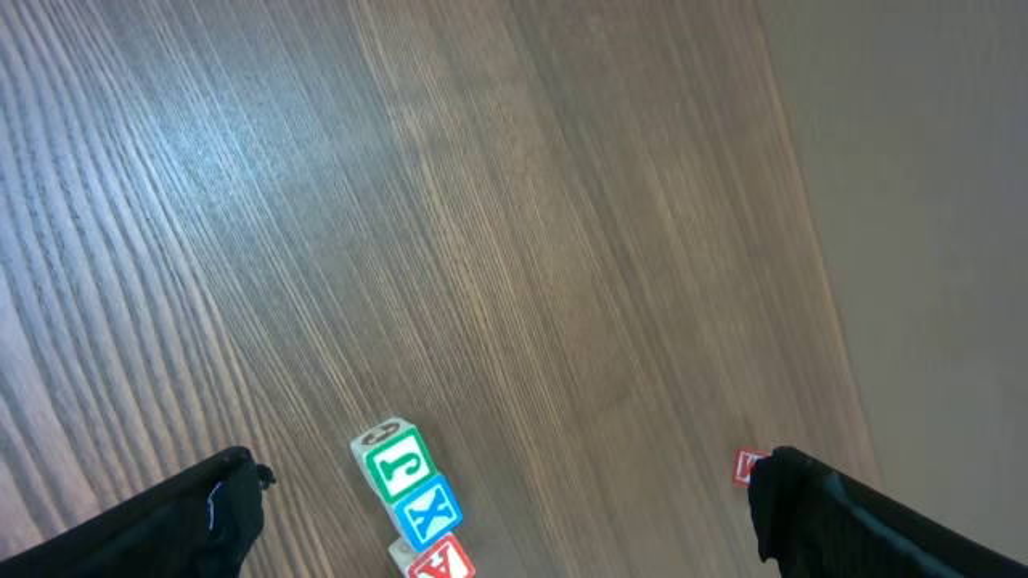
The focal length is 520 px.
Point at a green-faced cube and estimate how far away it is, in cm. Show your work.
Position in the image: (391, 451)
Edge pixels: (364, 476), (423, 443)
Apparent size = √((423 - 364)² + (476 - 443)²) = 68 px
Physical size ≈ 3.2 cm
Distance from the camera = focal length × physical size / apparent size = 520 × 3.2 / 68 = 24.5 cm
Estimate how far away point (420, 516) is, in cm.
26.3
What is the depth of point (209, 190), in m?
0.250
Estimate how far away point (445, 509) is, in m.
0.270
